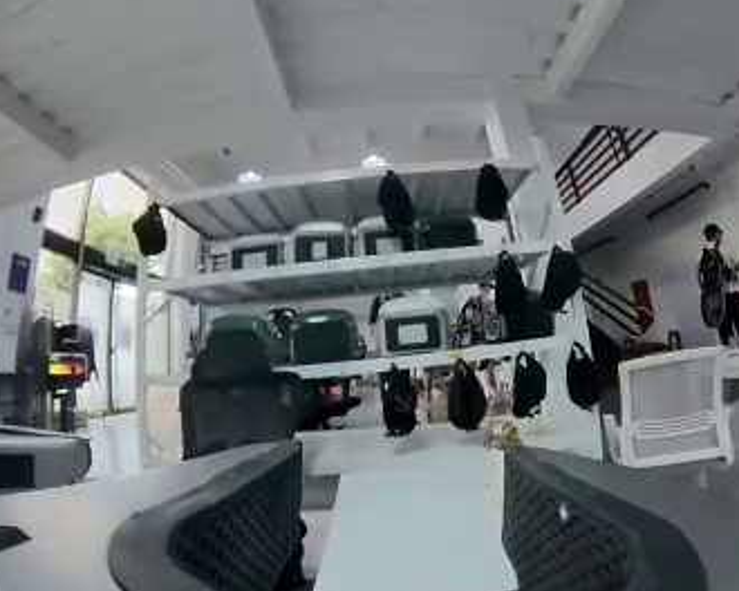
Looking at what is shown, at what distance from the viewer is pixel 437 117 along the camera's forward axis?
2186 millimetres

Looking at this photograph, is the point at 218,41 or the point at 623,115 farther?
the point at 623,115

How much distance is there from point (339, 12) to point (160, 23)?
1.06 metres

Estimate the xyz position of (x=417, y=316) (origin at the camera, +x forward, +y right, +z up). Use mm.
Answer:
(1421, 204, -91)

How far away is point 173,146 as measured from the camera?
2300 millimetres

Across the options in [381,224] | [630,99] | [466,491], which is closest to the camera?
[466,491]

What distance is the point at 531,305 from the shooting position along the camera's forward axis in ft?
5.01

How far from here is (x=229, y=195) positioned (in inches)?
60.57

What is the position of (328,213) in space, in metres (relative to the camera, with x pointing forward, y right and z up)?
(1.901, -0.239, 0.468)

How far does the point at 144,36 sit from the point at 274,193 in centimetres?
139.3

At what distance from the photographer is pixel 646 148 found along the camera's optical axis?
319.9 centimetres

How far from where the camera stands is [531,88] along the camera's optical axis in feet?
6.96

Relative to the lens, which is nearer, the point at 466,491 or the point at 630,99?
the point at 466,491

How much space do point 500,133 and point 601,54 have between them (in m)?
1.03

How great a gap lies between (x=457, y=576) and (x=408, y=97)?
2503mm

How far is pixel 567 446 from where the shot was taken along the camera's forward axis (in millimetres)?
1227

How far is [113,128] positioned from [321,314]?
2.47 m

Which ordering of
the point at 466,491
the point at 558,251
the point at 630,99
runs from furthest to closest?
1. the point at 630,99
2. the point at 558,251
3. the point at 466,491

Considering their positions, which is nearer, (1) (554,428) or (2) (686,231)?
(1) (554,428)

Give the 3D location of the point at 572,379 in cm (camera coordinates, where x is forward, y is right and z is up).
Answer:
(124.1, 83.0, -35.3)

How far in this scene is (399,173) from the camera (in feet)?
4.86

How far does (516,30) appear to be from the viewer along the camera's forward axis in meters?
1.71

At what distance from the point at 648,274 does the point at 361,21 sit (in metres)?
4.91
